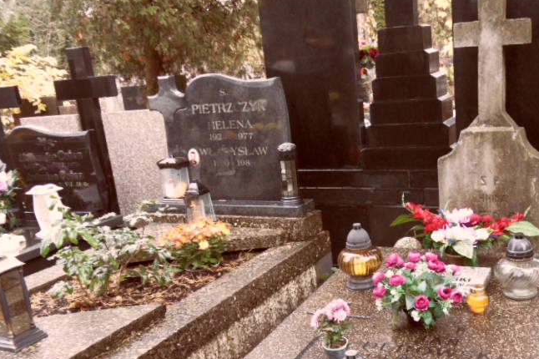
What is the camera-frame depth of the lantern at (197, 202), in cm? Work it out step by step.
Opposite edges: (197, 182), (197, 220)
Real span across the line of sight ≈ 23.7 cm
Span in pixels = 220 − 182 = 38 px
Focal length ≈ 590 px
Depth = focal length × real span ÷ span in pixels = 590 × 23.7 ÷ 38 = 368.0 cm
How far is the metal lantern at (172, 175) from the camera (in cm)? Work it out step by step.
Opposite edges: (172, 156), (172, 200)
Real span across the line of sight ≈ 28.6 cm
Span in pixels = 200 − 156 = 44 px
Depth = focal length × real span ÷ span in pixels = 590 × 28.6 ÷ 44 = 383.5 cm
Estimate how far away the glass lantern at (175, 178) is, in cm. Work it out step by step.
Opposite edges: (172, 156), (172, 200)
Real span across the line of sight ≈ 28.4 cm
Span in pixels = 200 − 156 = 44 px
Depth = focal length × real span ÷ span in pixels = 590 × 28.4 ÷ 44 = 380.8 cm
